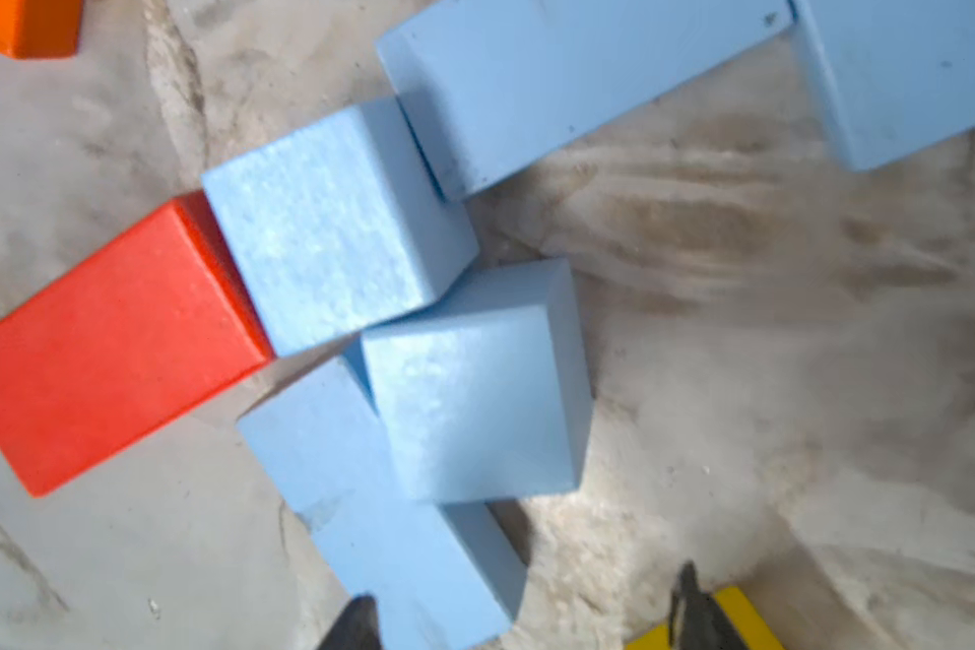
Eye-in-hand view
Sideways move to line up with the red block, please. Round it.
Looks like 7 cm left.
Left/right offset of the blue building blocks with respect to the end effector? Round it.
3 cm left or so.
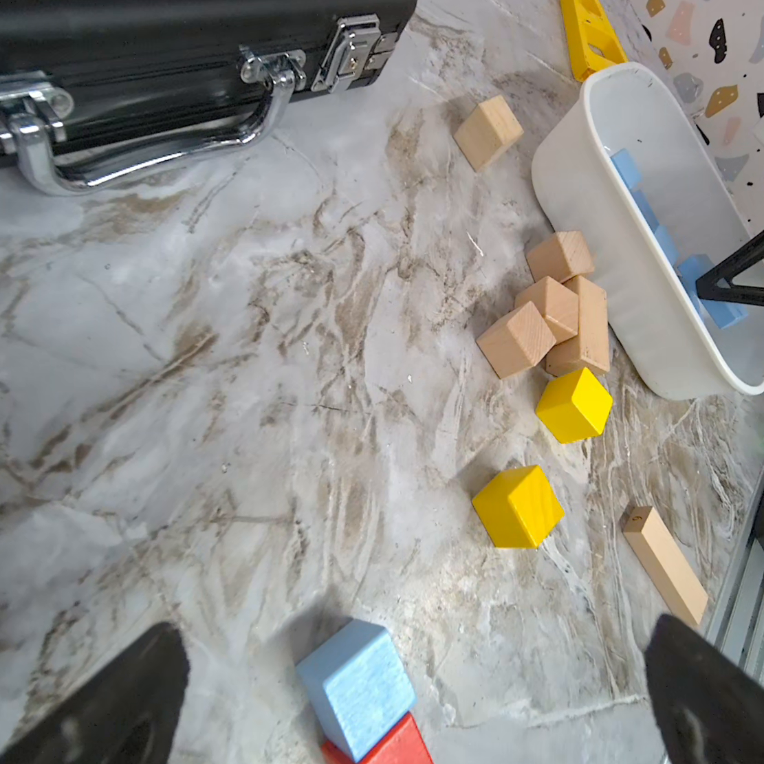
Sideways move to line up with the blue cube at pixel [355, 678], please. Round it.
Looks like 2 cm left.
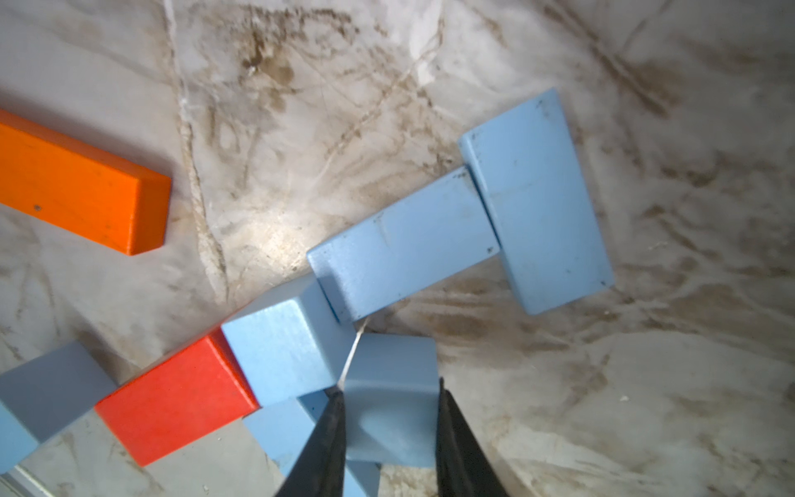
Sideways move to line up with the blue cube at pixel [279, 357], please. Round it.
Looks like 4 cm left.
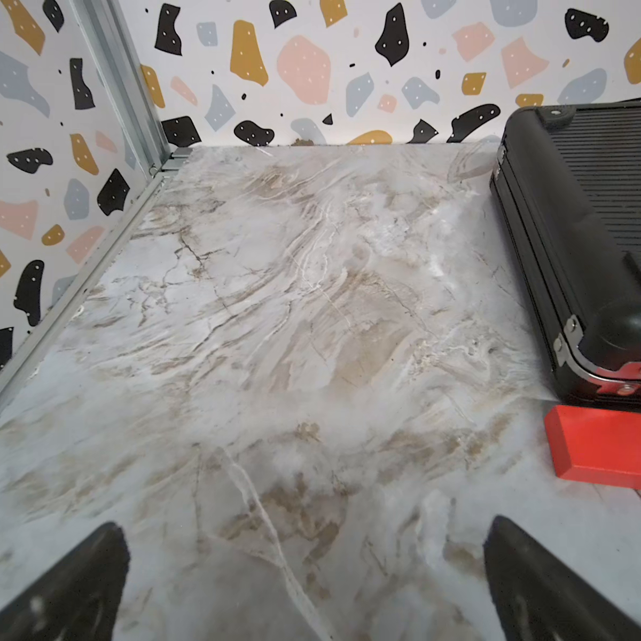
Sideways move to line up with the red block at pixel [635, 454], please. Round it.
Looks like 14 cm right.
